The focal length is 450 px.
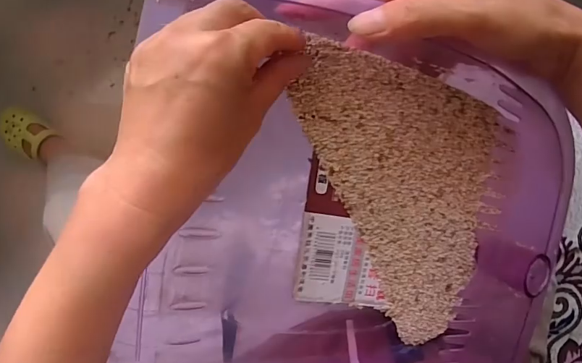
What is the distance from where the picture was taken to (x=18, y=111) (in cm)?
79.6

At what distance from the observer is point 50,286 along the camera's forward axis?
19.7 cm

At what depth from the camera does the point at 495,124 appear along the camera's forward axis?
0.256 m

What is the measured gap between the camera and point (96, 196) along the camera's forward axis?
198mm

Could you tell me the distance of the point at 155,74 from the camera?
0.613 feet

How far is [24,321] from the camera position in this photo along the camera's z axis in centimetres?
19.6

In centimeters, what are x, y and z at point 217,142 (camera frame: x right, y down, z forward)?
(-3.2, -1.7, 19.4)

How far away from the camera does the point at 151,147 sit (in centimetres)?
19.0

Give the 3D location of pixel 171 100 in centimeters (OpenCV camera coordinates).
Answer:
(-5.0, -3.6, 18.6)

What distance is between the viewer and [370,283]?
0.978 feet

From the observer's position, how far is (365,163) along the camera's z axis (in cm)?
27.7

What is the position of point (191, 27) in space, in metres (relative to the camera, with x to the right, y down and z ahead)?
(-0.042, -0.071, 0.190)
